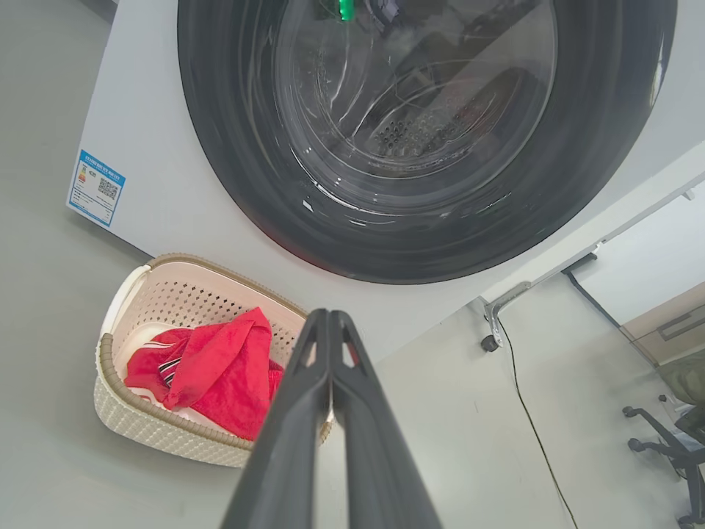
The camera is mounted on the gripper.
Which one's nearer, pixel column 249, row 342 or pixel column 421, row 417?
pixel column 249, row 342
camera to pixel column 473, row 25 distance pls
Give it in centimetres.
36.0
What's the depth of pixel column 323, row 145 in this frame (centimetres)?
45.1
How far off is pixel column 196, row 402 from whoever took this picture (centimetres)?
41.0
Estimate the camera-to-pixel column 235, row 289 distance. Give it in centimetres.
48.9
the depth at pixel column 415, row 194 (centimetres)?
46.6
